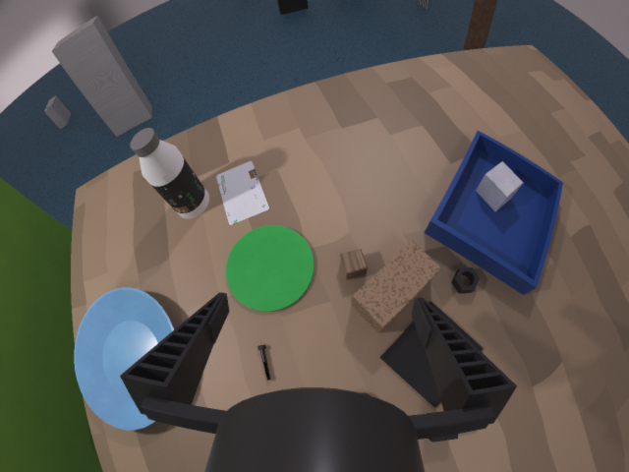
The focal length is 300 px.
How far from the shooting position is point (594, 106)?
0.408 meters

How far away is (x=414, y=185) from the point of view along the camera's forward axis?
0.362 metres

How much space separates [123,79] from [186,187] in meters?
1.655

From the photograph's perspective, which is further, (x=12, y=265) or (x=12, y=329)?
(x=12, y=265)

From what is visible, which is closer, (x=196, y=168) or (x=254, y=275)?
(x=254, y=275)

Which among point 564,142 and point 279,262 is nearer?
point 279,262

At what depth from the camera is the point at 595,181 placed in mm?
338

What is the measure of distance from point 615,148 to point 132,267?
2.800 feet

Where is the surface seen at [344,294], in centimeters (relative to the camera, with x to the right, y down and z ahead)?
(3.2, 6.2, 31.5)

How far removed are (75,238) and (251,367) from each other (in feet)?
1.195

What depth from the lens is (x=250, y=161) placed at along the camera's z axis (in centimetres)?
40.2

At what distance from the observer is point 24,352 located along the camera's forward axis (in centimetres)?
28.8

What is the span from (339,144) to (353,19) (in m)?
2.268

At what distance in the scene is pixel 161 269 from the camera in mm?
348

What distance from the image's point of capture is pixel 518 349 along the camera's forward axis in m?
0.265

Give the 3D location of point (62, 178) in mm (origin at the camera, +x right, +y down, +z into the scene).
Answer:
(-1789, -408, 1600)

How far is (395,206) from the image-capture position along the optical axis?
13.86 inches
